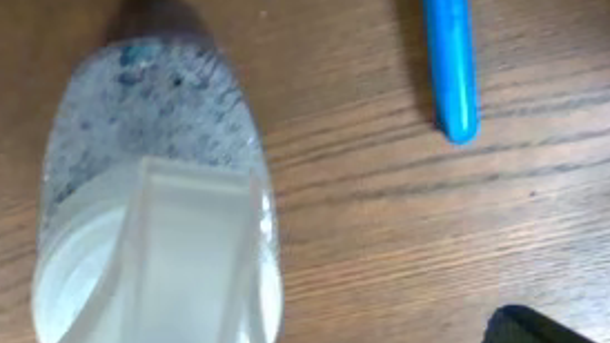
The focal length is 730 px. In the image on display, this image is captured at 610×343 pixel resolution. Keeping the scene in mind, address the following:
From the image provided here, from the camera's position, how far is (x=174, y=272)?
0.07 metres

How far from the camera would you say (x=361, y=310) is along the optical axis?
27.0 cm

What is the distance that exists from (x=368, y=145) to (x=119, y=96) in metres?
0.13

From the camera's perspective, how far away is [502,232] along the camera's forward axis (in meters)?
0.27

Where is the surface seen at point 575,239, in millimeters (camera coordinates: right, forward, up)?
(89, 273, -22)

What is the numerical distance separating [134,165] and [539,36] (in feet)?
0.54

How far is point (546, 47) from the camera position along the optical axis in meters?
0.25

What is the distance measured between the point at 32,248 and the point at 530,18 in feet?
0.60

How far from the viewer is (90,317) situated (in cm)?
7.6

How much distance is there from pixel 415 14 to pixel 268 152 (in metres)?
0.07

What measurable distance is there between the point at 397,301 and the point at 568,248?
60mm

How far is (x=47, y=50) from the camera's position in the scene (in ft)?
0.73

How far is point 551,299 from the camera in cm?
27.9

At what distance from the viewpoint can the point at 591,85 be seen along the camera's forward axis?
0.26 meters

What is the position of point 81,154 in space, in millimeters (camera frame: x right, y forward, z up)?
(-42, 132, 3)

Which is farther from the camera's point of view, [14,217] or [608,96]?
[608,96]

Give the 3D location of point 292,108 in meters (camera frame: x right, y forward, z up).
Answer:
(-0.005, 0.242, 0.021)

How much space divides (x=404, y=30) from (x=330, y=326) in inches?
4.19

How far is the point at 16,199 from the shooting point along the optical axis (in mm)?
237
